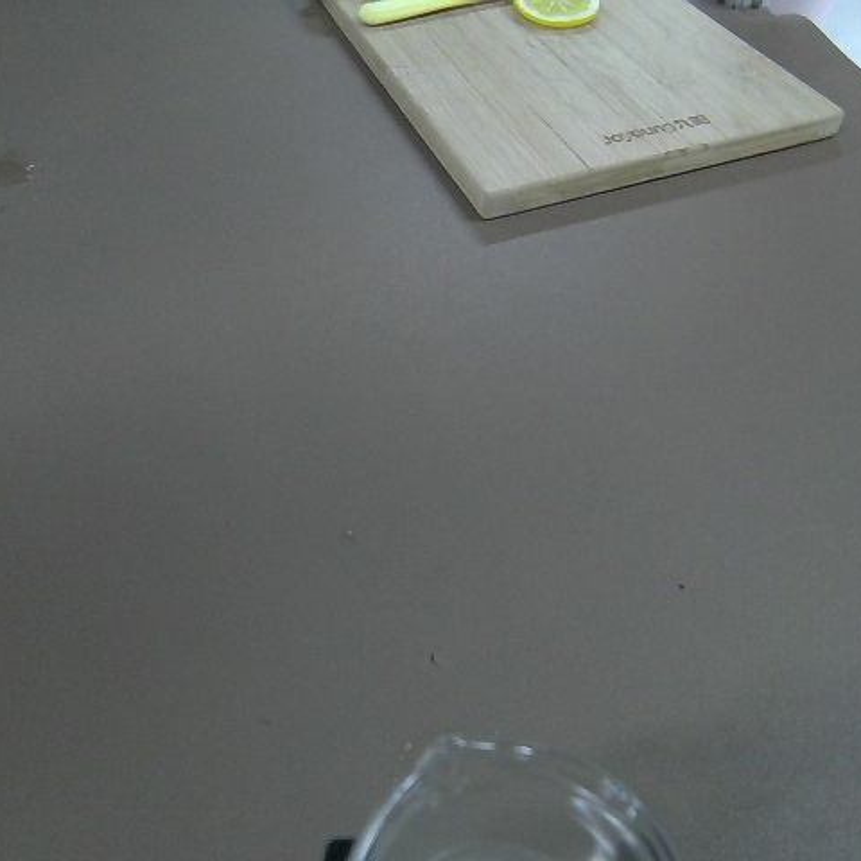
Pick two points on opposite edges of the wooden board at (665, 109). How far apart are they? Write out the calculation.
Physical size ≈ 26.4 cm
Edges: (400, 109), (838, 109)
Size in the image = 838 − 400 = 438 px
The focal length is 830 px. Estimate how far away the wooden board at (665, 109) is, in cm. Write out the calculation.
Depth = focal length × physical size / size in the image = 830 × 26.4 / 438 = 50.0 cm
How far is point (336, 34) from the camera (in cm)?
59.7
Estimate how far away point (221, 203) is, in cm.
46.1
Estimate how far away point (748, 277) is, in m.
0.42
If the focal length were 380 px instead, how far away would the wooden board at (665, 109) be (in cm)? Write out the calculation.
Depth = focal length × physical size / size in the image = 380 × 26.4 / 438 = 22.9 cm
